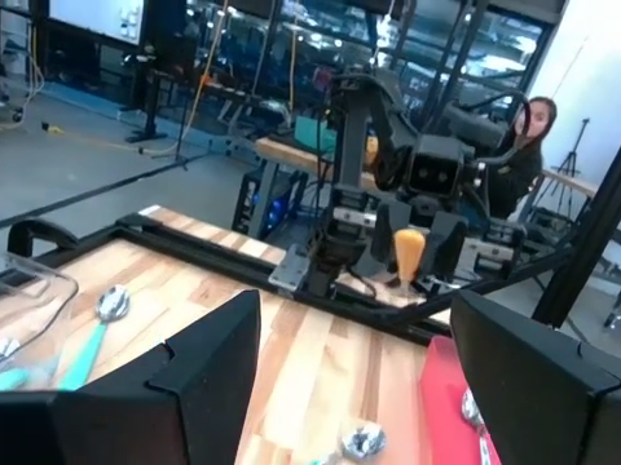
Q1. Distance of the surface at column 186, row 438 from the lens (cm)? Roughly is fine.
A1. 6 cm

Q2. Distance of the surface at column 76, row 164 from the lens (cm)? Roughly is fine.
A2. 332 cm

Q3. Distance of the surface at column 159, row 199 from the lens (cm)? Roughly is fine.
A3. 312 cm

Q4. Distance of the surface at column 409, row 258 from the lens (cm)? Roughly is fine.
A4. 34 cm

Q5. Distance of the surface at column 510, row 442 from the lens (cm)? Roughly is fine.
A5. 8 cm

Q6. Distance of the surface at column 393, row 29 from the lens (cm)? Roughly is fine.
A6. 430 cm

